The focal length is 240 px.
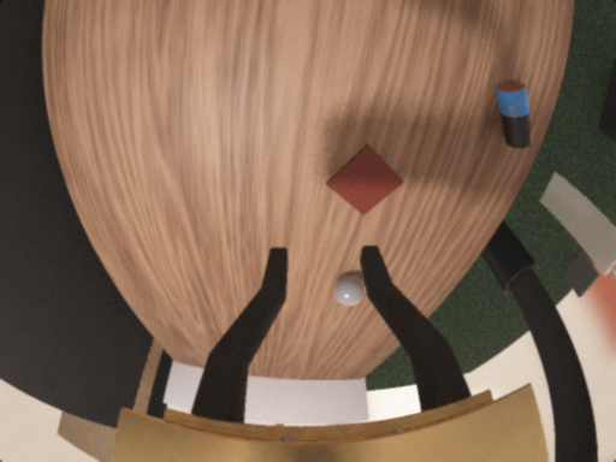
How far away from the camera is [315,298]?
346 millimetres

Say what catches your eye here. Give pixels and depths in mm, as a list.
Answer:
- ball [349,290]: 282 mm
- battery [514,113]: 140 mm
- tile [365,181]: 218 mm

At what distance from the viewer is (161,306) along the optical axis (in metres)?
0.376

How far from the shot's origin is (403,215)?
25.0 centimetres

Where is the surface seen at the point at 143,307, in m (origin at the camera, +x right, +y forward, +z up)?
(-0.332, 0.386, -0.154)

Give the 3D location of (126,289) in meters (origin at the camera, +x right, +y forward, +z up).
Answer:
(-0.340, 0.348, -0.109)

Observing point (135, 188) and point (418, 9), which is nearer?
point (418, 9)

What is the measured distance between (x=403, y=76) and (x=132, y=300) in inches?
21.51

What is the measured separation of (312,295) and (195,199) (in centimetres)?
20.9

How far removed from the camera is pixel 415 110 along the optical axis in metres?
0.176

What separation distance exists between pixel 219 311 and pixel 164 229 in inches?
7.18

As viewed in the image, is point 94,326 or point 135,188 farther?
point 94,326

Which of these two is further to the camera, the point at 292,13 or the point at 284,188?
the point at 284,188

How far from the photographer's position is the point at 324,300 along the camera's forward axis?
34.9cm

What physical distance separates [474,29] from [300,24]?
154mm

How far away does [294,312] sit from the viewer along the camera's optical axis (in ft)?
1.215

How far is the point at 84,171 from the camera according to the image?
19.8cm

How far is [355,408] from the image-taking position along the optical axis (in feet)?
1.920
